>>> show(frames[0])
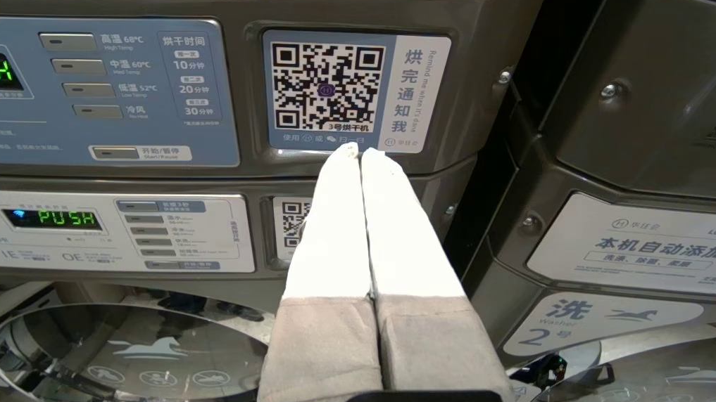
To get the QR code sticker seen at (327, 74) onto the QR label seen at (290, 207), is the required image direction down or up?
down
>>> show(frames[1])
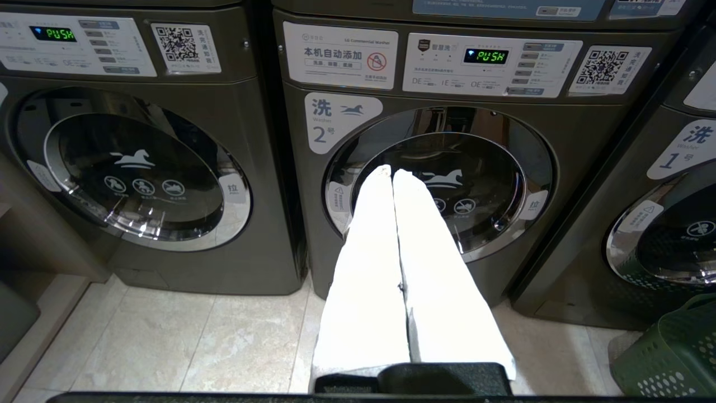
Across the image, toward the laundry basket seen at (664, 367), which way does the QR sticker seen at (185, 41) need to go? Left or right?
right
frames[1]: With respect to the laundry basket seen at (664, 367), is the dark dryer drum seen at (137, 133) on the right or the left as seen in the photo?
left
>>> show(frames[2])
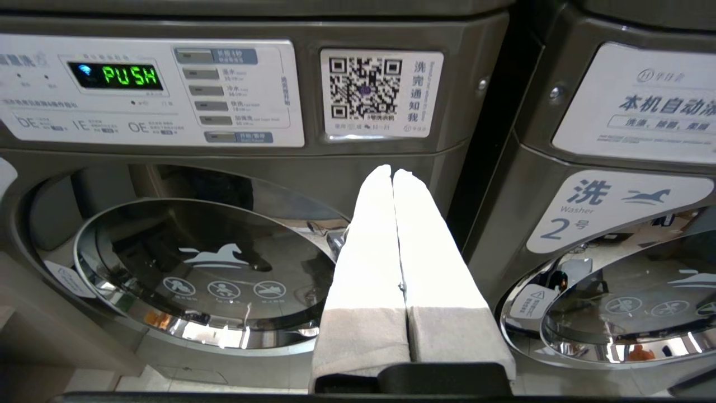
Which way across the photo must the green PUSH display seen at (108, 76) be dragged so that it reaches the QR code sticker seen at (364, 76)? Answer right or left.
right
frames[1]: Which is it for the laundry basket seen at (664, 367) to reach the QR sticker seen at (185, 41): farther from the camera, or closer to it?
closer
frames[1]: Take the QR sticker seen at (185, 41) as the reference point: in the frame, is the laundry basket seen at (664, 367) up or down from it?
down
